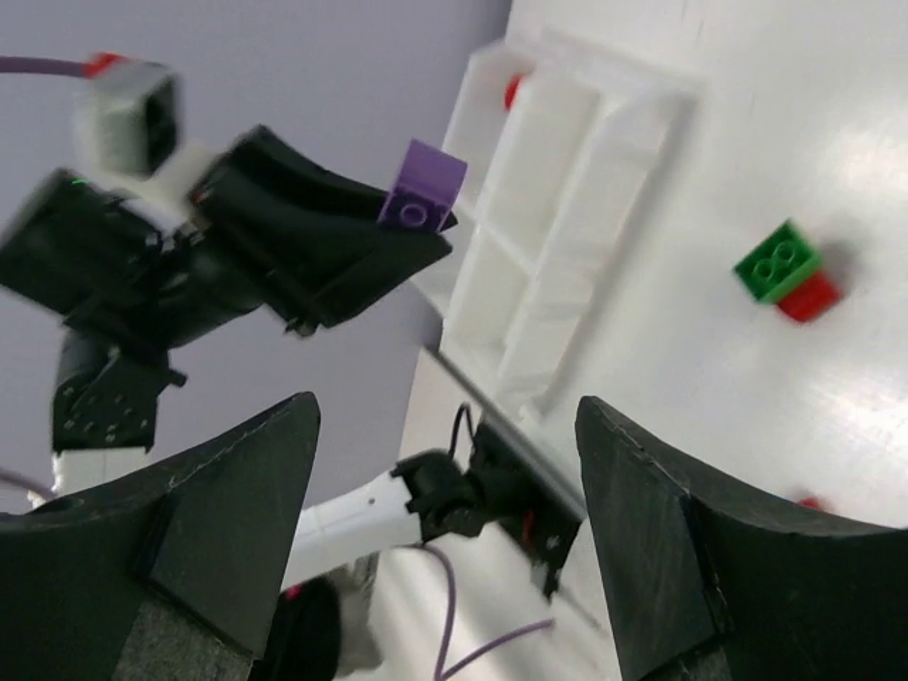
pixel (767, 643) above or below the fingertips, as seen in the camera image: Below.
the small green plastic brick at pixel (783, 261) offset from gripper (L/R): Right: 8.1 inches.
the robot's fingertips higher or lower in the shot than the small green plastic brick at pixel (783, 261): Lower.
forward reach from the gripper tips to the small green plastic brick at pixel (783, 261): 7.2 inches.
